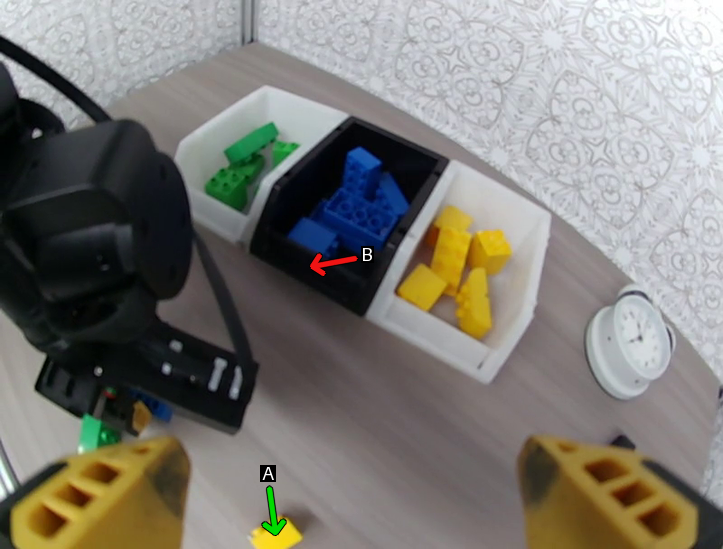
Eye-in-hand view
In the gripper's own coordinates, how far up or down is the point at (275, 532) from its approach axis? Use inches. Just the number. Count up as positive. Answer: -6.4
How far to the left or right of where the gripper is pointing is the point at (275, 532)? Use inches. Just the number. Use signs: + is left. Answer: 2.3
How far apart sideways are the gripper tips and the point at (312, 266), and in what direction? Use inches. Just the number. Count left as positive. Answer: 1.6
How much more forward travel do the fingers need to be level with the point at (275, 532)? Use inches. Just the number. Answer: 1.9
